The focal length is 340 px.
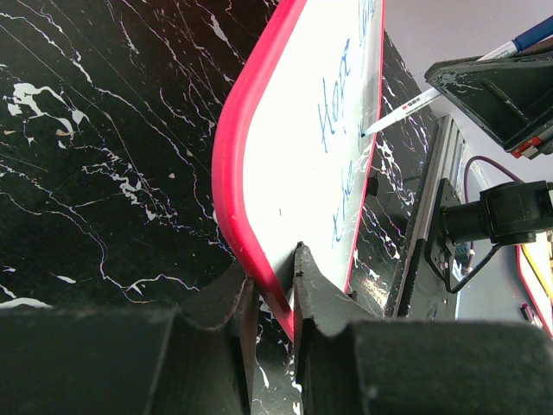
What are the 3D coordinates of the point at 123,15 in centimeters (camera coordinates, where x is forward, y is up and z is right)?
(26.6, 15.5, -12.3)

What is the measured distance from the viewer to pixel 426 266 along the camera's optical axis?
0.498 m

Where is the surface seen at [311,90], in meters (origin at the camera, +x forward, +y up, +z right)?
(0.135, 0.048, 0.014)

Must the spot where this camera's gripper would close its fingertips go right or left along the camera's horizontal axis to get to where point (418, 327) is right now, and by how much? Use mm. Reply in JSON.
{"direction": "right", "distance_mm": 16}

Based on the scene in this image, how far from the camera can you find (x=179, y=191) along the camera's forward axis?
263mm

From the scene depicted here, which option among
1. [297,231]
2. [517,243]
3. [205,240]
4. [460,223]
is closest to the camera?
[297,231]

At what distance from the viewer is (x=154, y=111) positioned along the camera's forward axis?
265mm

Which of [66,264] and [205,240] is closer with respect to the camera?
[66,264]

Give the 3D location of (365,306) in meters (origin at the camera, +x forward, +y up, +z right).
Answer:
(0.385, -0.110, 0.100)

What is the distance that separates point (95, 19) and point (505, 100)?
312mm

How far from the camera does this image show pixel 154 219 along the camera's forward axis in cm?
24.4

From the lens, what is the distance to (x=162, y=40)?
286 millimetres

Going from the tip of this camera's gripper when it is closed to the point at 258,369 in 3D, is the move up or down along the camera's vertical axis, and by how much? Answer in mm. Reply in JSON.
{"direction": "down", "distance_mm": 110}

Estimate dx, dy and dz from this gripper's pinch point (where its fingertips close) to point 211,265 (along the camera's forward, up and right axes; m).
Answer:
(0.117, -0.024, -0.051)

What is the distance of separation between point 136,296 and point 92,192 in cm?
7.4

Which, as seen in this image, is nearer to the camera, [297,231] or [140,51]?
[297,231]

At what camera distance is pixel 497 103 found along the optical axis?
254 millimetres

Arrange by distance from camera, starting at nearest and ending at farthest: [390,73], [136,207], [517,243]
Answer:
[136,207], [517,243], [390,73]

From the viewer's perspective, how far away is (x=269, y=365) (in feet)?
0.921

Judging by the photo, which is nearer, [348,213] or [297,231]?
[297,231]

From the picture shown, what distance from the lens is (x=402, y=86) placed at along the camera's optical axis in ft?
1.997

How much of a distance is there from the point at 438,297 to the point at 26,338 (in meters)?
0.550

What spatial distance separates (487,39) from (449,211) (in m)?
0.328

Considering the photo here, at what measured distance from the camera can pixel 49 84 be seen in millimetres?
218

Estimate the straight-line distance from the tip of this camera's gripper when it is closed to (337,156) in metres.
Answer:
0.087

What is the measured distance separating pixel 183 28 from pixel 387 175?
33.1 cm

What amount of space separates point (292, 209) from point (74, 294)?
0.154m
